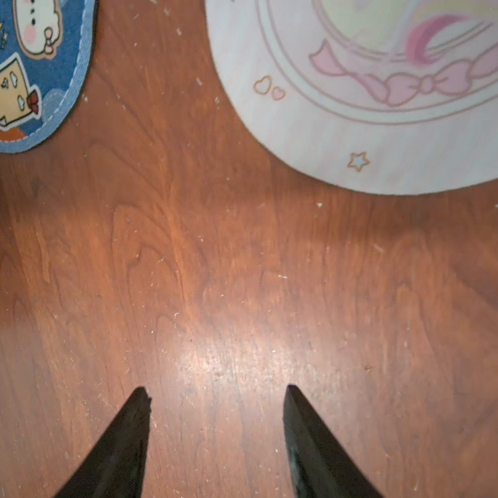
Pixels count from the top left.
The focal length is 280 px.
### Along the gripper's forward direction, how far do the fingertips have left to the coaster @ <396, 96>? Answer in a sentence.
Along where the gripper points, the separation between its tips and the coaster @ <396, 96> is 69 millimeters.

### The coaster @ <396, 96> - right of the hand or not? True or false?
true

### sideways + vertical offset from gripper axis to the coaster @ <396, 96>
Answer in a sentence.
To center the coaster @ <396, 96> on the tool axis, the gripper moves 73 millimeters right and 88 millimeters up.

